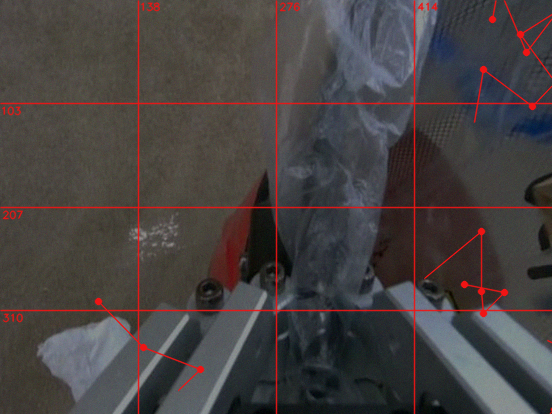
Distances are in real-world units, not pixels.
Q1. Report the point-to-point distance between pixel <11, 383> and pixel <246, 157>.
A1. About 0.378 m

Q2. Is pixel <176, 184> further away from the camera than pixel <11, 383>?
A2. Yes

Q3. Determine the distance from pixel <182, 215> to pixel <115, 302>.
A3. About 0.125 m

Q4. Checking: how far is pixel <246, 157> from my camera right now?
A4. About 0.541 m

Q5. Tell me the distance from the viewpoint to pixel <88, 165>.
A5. About 0.440 m

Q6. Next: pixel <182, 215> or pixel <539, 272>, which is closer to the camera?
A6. Pixel <539, 272>

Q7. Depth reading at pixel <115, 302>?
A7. About 0.407 m

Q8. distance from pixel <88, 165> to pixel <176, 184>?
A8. About 0.123 m

